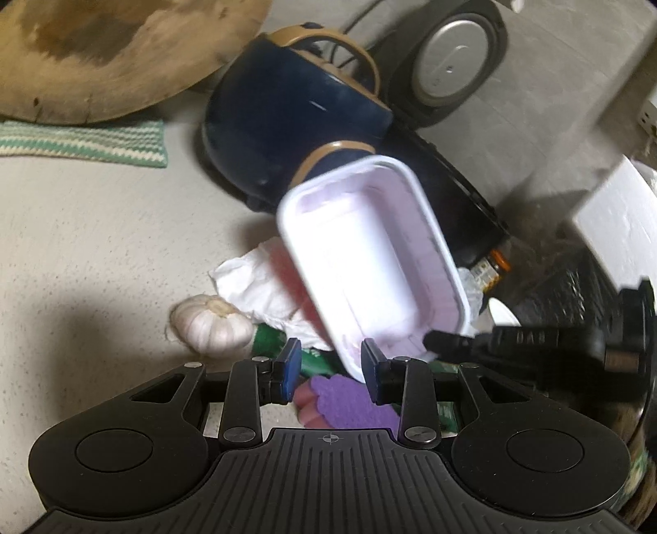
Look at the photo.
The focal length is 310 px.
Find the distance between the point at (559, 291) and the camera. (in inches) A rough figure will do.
17
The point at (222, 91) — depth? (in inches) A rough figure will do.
11
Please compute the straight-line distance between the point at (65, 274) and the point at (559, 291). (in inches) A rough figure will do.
26
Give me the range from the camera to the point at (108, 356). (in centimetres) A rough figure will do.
16
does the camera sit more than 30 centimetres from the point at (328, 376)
no
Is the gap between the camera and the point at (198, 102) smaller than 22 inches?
yes
